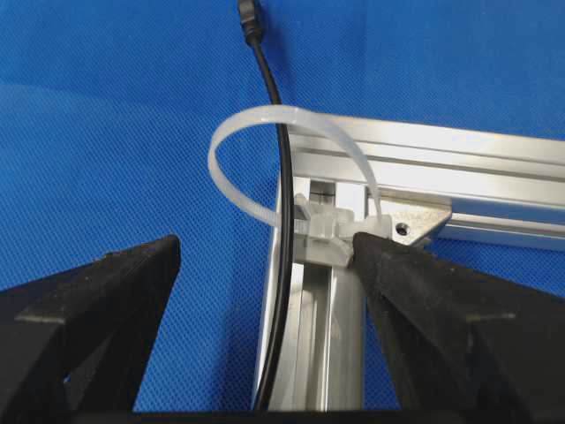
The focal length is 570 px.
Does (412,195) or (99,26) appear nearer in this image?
(412,195)

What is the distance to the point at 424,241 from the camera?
19.6 centimetres

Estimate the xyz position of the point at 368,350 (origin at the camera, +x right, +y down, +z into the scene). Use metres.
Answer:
(0.029, 0.043, 0.188)

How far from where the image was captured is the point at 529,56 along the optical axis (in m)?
0.27

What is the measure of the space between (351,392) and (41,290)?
3.63 inches

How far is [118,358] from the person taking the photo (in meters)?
0.12

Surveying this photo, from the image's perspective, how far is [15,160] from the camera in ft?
0.72

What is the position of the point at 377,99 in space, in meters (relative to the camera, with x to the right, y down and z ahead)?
(0.042, -0.052, 0.247)

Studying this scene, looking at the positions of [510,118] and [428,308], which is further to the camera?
[510,118]

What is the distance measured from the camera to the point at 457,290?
0.10 m

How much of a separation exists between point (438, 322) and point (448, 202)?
99mm

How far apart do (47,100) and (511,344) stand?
0.693ft

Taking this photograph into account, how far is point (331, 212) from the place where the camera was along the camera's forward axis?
0.580 ft

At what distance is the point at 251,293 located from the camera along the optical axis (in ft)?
0.65

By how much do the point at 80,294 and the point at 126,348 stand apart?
3.2 cm

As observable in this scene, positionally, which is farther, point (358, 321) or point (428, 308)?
point (358, 321)

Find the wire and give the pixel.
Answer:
(281,265)

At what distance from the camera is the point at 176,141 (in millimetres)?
228
